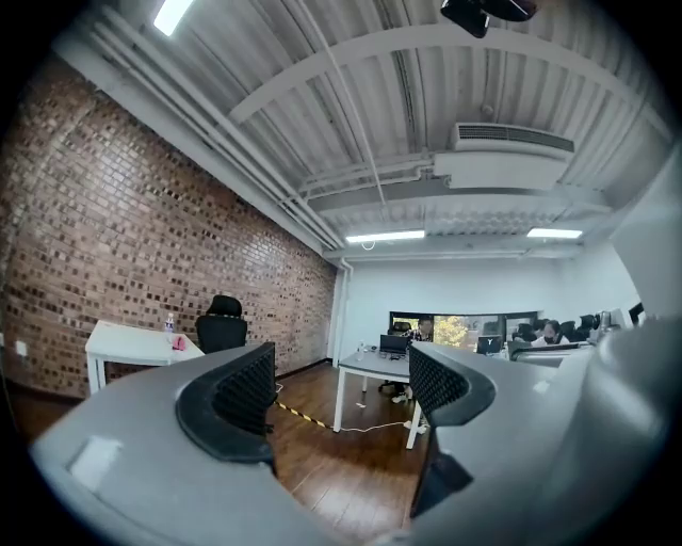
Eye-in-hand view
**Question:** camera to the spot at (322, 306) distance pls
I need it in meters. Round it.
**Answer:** 3.3 m.

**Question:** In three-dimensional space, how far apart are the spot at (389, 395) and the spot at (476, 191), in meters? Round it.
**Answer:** 2.9 m.

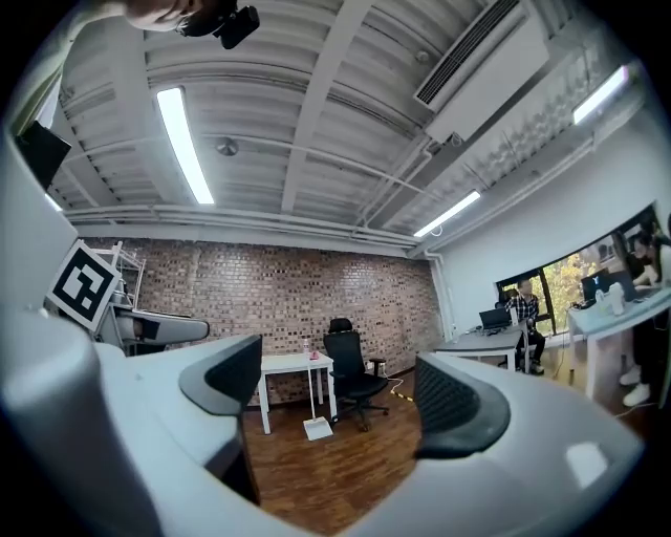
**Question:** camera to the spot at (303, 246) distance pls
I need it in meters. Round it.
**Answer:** 2.5 m.

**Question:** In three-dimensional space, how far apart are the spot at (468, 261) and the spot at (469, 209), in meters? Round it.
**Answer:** 1.1 m.

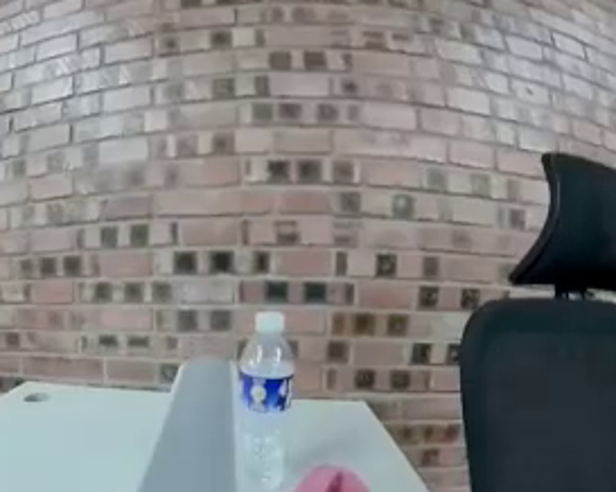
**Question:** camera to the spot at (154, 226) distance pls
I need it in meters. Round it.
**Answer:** 0.6 m.

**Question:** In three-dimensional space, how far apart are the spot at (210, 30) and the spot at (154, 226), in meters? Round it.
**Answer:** 0.4 m.

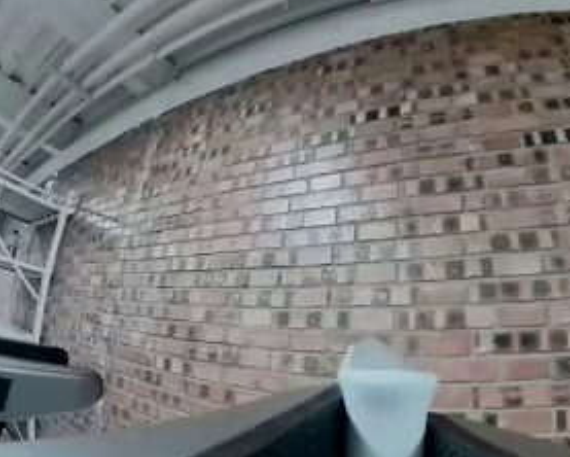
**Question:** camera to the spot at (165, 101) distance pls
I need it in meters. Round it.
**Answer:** 1.8 m.

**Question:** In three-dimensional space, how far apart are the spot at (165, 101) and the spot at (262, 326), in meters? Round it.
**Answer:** 1.5 m.

